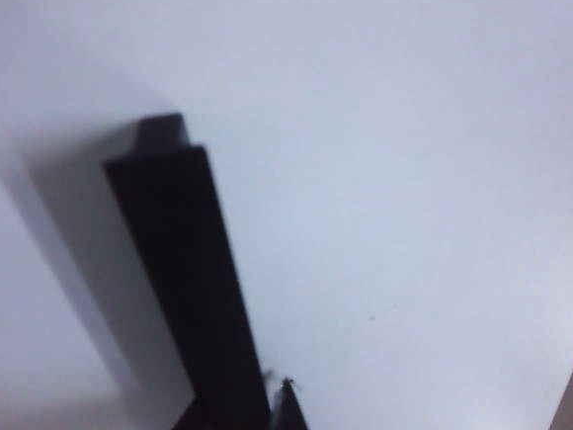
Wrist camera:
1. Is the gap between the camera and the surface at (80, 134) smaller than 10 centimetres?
yes
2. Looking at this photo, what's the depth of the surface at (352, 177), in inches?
3.4 inches
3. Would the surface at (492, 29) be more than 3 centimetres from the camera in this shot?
yes
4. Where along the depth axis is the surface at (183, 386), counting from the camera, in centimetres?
10.4 centimetres
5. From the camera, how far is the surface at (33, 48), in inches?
2.6 inches
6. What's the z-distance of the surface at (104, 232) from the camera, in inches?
3.2 inches
